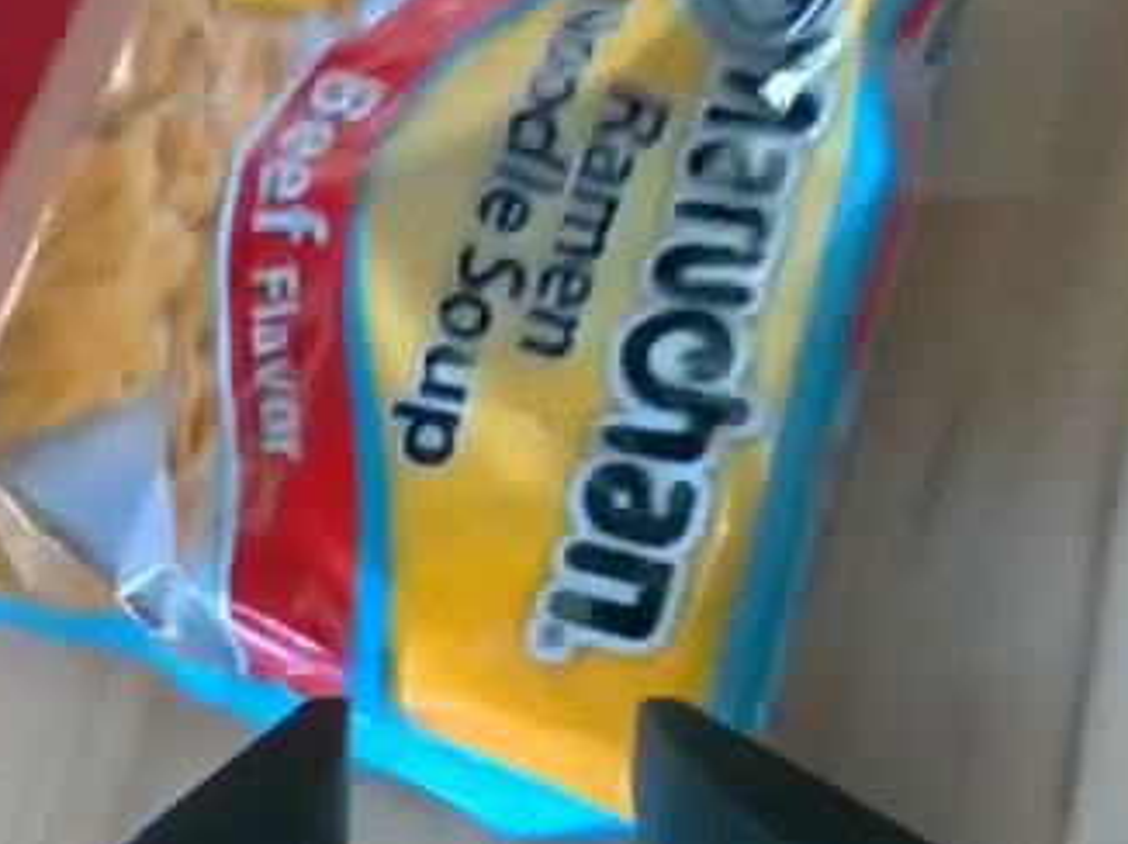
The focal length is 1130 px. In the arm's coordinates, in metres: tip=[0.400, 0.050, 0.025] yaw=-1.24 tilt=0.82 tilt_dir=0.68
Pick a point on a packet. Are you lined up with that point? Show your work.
Packet: pixel (403, 413)
Where the gripper would land if lowered vertically: (531, 773)
Error right in the picture ≈ -0.010 m
Error up in the picture ≈ 0.038 m
Picture right, in the arm's axes = (cos(yaw), sin(yaw)) = (cos(-1.24), sin(-1.24)) = (0.325, -0.946)
Picture up, in the arm's axes = (-sin(yaw), cos(yaw)) = (0.946, 0.325)
Move = error right × picture right + error up × picture up = -0.010 × (0.325, -0.946) + 0.038 × (0.946, 0.325) = (0.033, 0.022) m
Target = tip + move = (0.400, 0.050) + (0.033, 0.022) = (0.433, 0.072) m
Length of the move = √(0.033² + 0.022²) = 0.040 m
Lined up (within 0.02 m)? 0.040 ≥ 0.02, so no
